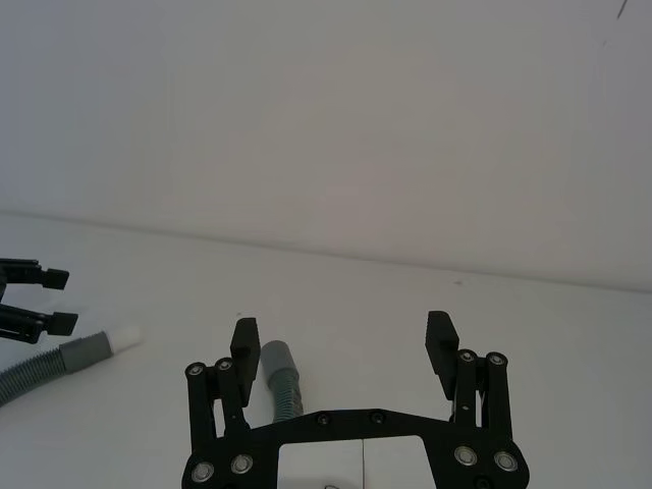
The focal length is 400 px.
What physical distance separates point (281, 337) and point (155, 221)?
12.63 inches

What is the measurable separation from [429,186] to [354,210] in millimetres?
105

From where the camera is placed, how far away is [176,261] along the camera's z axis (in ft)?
1.737

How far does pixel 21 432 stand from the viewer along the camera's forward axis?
31.9cm

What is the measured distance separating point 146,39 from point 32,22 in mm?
147

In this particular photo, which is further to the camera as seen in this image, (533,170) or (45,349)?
(533,170)

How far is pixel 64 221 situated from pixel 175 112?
0.264 metres

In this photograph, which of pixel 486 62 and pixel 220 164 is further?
pixel 220 164

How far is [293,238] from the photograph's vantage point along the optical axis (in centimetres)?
58.9

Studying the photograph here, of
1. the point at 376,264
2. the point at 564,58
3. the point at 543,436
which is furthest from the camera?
the point at 376,264

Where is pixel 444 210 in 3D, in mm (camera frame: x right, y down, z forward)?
(154, -45, 528)

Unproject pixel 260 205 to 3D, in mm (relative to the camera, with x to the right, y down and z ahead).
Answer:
(-96, -56, 571)

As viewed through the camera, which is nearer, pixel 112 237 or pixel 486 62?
pixel 486 62

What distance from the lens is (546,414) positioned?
1.163 ft

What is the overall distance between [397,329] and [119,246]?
39.6cm

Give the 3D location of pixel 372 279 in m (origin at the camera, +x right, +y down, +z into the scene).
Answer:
(0.057, 0.045, 0.512)

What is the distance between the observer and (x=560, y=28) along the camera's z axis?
0.408m

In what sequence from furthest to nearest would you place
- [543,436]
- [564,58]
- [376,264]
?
1. [376,264]
2. [564,58]
3. [543,436]

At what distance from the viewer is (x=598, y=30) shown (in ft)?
1.328

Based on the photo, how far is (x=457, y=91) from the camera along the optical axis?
0.453 metres

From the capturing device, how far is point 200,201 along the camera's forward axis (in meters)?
0.584

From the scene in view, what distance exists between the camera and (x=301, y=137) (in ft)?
1.671

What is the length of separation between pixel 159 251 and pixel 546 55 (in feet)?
1.726
